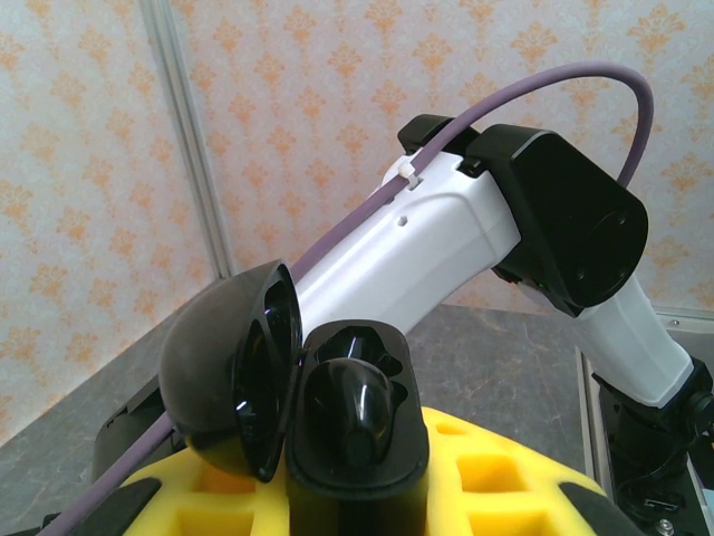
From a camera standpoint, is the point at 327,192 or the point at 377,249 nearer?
the point at 377,249

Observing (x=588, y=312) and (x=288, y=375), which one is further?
(x=588, y=312)

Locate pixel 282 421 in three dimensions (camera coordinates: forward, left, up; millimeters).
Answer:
(65, 10, -23)

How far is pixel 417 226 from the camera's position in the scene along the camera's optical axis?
19.1cm

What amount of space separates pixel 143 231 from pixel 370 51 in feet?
1.662

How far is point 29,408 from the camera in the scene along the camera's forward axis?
0.632 m

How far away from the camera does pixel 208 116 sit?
0.840 metres

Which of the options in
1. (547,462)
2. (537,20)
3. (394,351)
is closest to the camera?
(547,462)

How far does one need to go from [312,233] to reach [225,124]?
0.873 ft

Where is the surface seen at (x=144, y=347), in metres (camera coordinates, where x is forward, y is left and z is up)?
(0.749, 0.355, -0.135)

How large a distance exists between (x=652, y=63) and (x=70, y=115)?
821mm

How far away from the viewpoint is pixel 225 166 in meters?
0.880

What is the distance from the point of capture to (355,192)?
2.637 ft

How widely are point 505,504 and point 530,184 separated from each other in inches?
5.93

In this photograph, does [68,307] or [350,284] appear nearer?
[350,284]

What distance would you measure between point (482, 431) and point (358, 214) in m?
0.145

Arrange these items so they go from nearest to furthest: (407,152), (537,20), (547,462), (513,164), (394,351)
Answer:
(547,462), (394,351), (513,164), (407,152), (537,20)

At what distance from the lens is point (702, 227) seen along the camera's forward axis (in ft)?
2.059

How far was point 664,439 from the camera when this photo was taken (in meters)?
0.411

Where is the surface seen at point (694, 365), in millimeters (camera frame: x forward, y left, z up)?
(369, -291, -82)

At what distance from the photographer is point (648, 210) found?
644 millimetres

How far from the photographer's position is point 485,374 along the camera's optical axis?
0.605m

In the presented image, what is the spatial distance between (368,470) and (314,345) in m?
0.033
